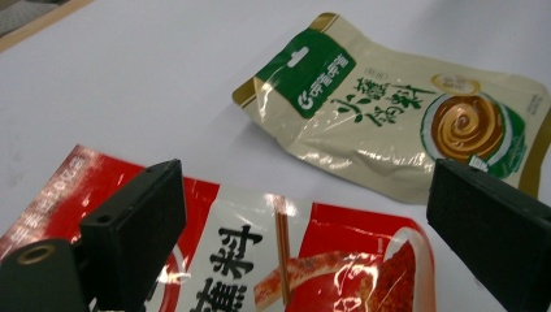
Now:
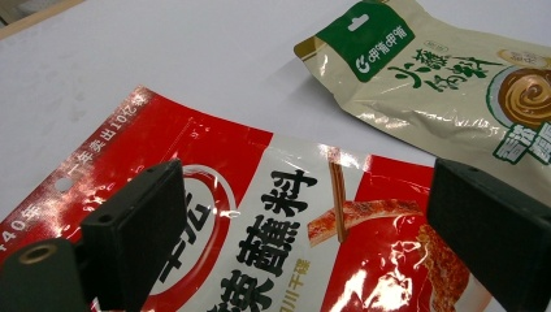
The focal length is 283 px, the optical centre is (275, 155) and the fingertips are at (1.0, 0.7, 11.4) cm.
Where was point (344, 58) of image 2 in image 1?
[286, 97]
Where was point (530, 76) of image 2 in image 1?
[460, 105]
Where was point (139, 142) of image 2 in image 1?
[81, 209]
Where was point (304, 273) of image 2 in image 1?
out of view
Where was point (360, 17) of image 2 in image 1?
[300, 51]
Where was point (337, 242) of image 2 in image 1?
[282, 306]
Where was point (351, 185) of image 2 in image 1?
[296, 238]
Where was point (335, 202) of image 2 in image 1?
[280, 260]
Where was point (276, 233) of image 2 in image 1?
[224, 298]
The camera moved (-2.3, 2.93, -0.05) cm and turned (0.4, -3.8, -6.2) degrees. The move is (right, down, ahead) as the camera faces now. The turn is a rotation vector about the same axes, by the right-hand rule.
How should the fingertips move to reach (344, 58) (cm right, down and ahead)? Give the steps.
Same point in image 1: (286, 97)
Lens distortion: small
With the camera's turn undone = (286, 97) rotated by (-0.4, 3.8, 6.2) degrees = (311, 101)
Shift in y = 101 − 58 = 43 px
Pixels from centre = 101 − 155 = -54 px
Depth = (focal length × move down − pixels from centre × move ahead) / shift = (283 × 2.93 − (-54) × (-0.05)) / 43 = (829.19 − 2.7) / 43 = 826.49 / 43 = 19.2 cm
Right of the camera = (x − centre x) × depth / focal length = (344 − 275) × 19.2 / 283 = 4.7 cm
Down from the camera = (y − centre y) × depth / focal length = (58 − 155) × 19.2 / 283 = -6.6 cm
From the fingertips = (right, down, depth) − fingertips = (4.7, -6.6, 19.2) − (1.0, 0.7, 11.4) = (3.7, -7.3, 7.8) cm
Would closing now pinch that exact spot? no
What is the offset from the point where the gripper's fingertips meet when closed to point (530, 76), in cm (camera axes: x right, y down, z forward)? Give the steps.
Same point in image 1: (460, 105)
Lens distortion: small
With the camera's turn undone = (460, 105) rotated by (-0.4, 3.8, 6.2) degrees = (492, 127)
Shift in y = 127 − 76 = 51 px
Pixels from centre = 127 − 155 = -28 px
Depth = (focal length × move down − pixels from centre × move ahead) / shift = (283 × 2.93 − (-28) × (-0.05)) / 51 = (829.19 − 1.4) / 51 = 827.79 / 51 = 16.2 cm
Right of the camera = (x − centre x) × depth / focal length = (530 − 275) × 16.2 / 283 = 14.6 cm
Down from the camera = (y − centre y) × depth / focal length = (76 − 155) × 16.2 / 283 = -4.5 cm
From the fingertips = (right, down, depth) − fingertips = (14.6, -4.5, 16.2) − (1.0, 0.7, 11.4) = (13.6, -5.2, 4.8) cm
Would closing now pinch that exact spot? no
